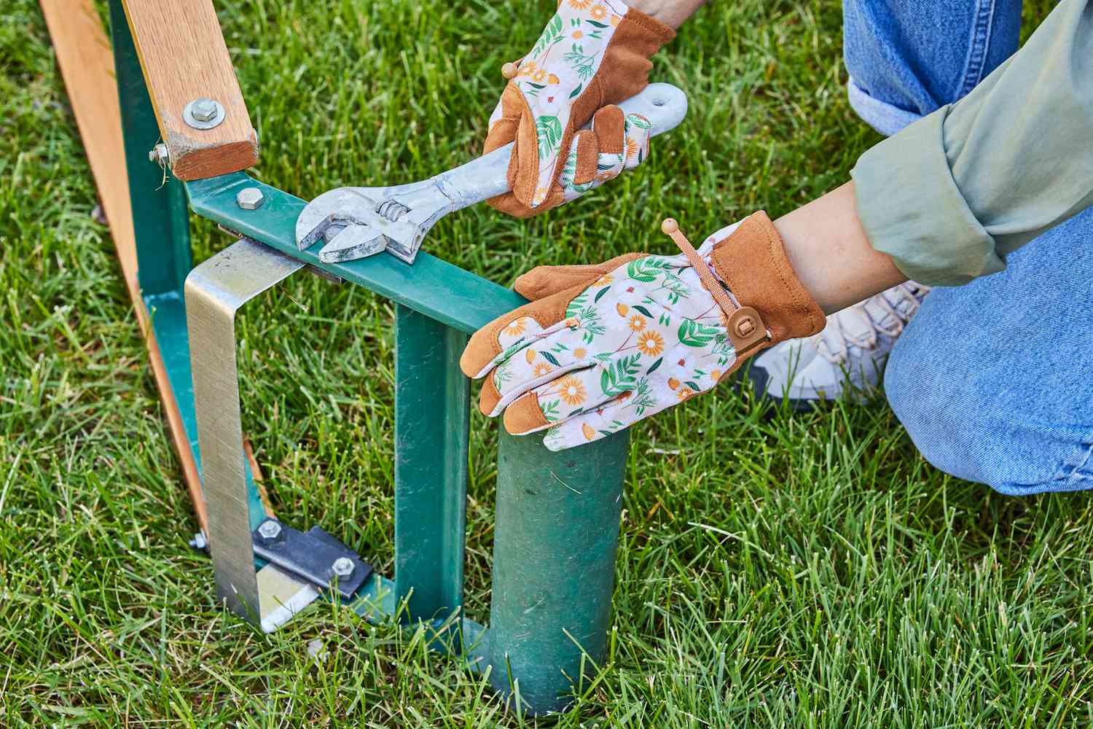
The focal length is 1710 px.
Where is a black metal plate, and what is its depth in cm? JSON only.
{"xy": [312, 558], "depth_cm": 133.2}
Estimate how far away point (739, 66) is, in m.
1.81
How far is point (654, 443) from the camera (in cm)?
144.3
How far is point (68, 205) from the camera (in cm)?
168.4
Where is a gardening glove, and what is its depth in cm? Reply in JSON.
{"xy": [636, 332], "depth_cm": 105.5}
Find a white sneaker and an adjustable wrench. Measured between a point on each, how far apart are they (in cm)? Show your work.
White sneaker: pixel (839, 351), depth ≈ 148.1 cm
Adjustable wrench: pixel (434, 195), depth ≈ 116.7 cm
Gap across the image ≈ 34.7 cm
Depth gap = 148.1 − 116.7 = 31.4 cm
Distance = √(gap across the image² + depth gap²) = √(34.7² + 31.4²) = 46.8 cm
